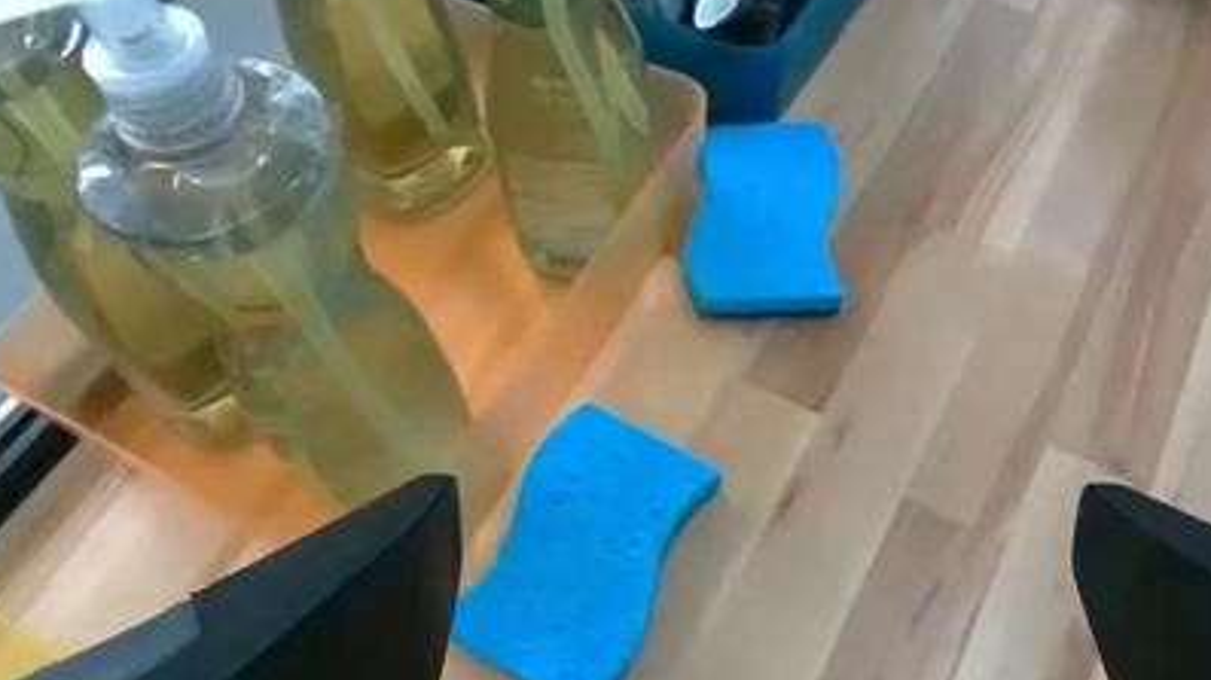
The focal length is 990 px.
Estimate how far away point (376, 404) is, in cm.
31.2
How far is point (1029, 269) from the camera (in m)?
0.460
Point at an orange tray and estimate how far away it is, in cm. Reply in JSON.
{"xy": [459, 266], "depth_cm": 46.6}
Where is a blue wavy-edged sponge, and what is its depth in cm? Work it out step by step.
Position in the image: (553, 614)
Edge pixels: (514, 522), (658, 594)
Size in pixels = √((658 - 514)² + (594 - 522)²) = 161 px
Real size ≈ 6.2 cm
Depth = focal length × real size / size in pixels = 990 × 6.2 / 161 = 38.1 cm
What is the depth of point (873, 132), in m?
0.508
